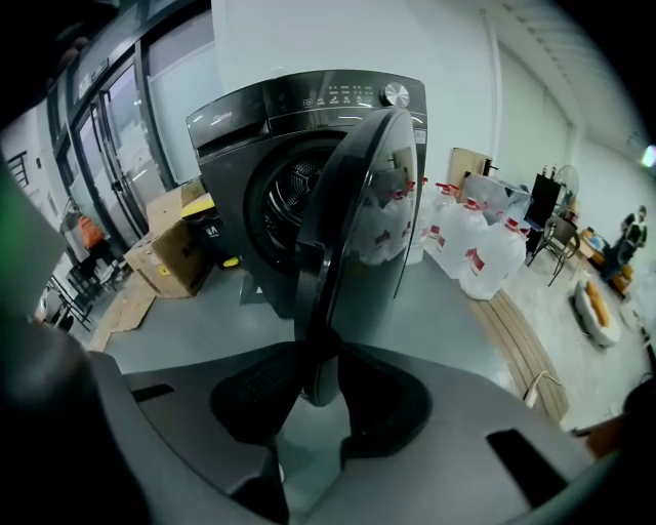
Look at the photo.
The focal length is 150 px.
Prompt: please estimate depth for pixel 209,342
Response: roughly 64.5cm

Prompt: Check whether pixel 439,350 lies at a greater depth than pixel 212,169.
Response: yes

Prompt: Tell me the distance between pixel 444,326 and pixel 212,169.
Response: roughly 102.1cm

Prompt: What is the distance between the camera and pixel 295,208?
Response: roughly 41.2cm

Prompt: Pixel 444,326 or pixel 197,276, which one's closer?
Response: pixel 444,326

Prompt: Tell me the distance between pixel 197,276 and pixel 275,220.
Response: roughly 98.1cm

